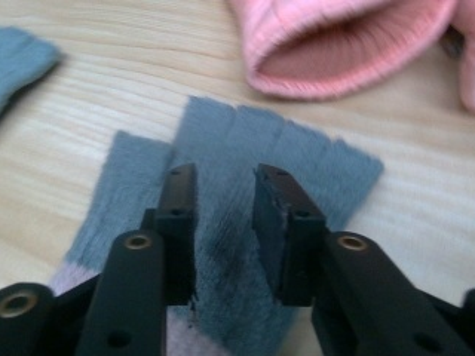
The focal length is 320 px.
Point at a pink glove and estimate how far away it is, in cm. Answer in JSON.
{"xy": [324, 46], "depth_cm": 15.0}
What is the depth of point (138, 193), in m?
0.14
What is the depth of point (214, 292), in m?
0.11
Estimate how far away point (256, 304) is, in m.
0.12
